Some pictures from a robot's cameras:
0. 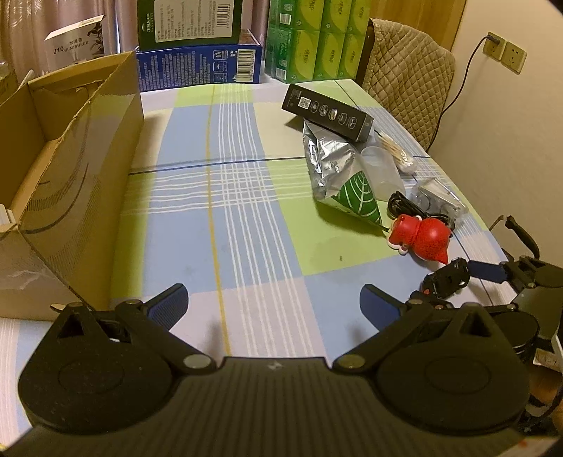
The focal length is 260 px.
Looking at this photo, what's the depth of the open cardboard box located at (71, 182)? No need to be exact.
143 mm

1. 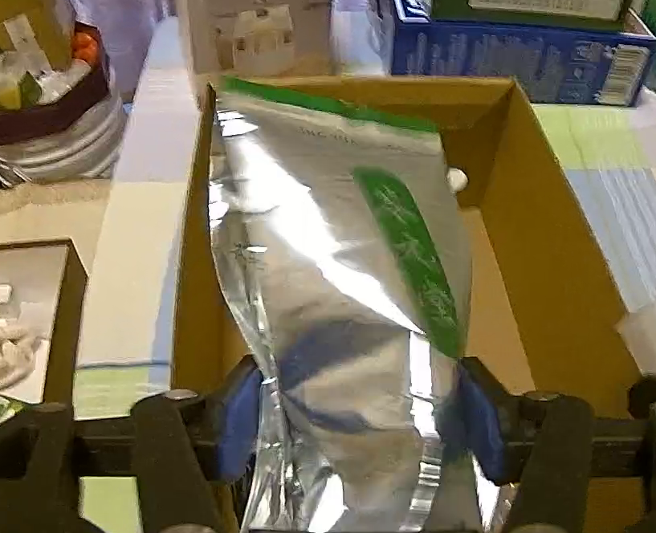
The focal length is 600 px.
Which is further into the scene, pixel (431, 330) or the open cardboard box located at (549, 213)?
The open cardboard box located at (549, 213)

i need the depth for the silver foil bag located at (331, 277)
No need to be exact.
139 mm

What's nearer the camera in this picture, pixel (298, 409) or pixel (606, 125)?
Pixel (298, 409)

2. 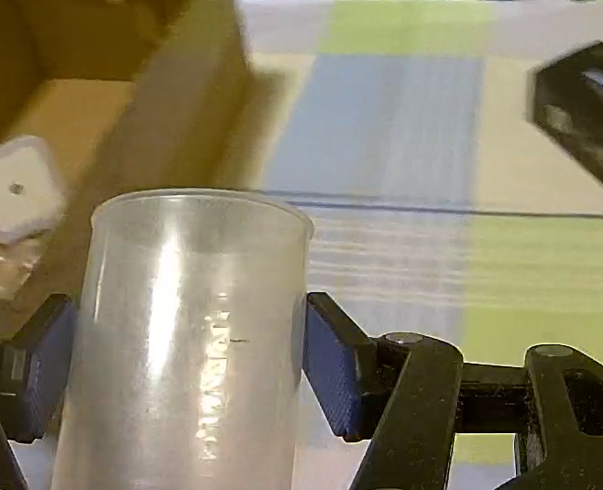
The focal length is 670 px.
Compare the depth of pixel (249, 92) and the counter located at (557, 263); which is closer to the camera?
The counter located at (557, 263)

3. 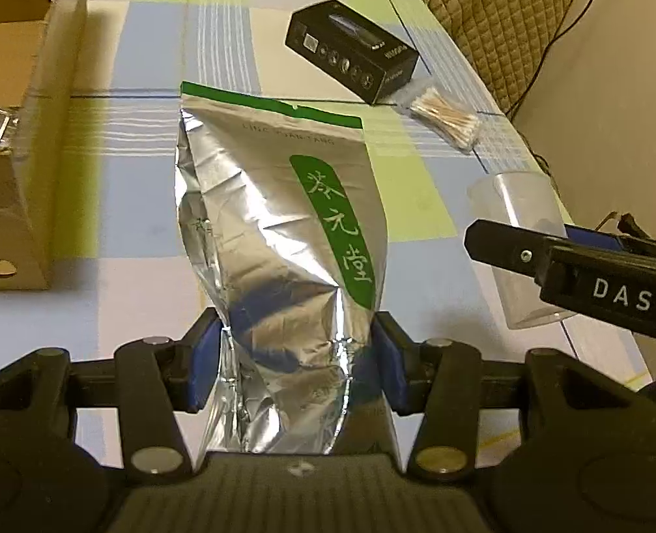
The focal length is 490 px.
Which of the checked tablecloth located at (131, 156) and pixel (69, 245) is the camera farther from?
The checked tablecloth located at (131, 156)

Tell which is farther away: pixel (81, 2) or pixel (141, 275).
Pixel (81, 2)

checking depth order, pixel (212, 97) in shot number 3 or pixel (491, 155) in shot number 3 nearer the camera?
Pixel (212, 97) in shot number 3

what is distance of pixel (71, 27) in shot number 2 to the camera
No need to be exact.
547 mm

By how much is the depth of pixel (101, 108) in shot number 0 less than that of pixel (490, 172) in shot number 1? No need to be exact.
253 mm

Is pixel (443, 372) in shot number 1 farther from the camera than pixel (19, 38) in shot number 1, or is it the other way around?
Pixel (19, 38) in shot number 1

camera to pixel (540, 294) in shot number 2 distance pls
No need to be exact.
396 mm

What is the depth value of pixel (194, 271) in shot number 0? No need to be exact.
227 mm

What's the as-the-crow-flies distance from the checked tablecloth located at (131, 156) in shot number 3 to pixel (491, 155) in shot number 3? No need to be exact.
372 mm

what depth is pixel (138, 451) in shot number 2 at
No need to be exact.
117 mm

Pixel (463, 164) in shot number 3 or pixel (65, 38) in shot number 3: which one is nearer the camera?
Pixel (65, 38) in shot number 3

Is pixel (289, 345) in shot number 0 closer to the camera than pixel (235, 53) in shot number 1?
Yes

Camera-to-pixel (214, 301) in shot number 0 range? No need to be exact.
212 mm

